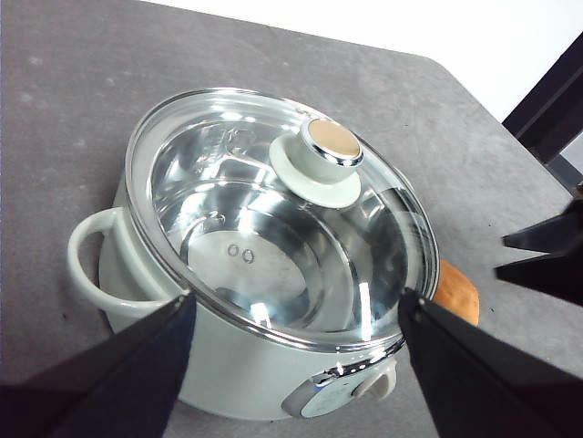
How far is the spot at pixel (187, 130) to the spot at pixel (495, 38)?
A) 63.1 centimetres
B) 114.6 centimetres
B) 114.6 centimetres
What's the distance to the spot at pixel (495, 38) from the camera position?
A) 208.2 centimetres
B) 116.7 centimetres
B) 116.7 centimetres
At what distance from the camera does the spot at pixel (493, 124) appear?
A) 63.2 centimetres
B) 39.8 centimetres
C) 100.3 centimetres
C) 100.3 centimetres
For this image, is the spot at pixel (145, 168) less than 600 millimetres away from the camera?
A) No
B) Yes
B) Yes
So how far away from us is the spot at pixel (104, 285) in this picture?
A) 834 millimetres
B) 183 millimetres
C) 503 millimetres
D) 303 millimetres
D) 303 millimetres
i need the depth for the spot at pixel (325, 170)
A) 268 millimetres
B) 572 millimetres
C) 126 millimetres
A) 268 millimetres
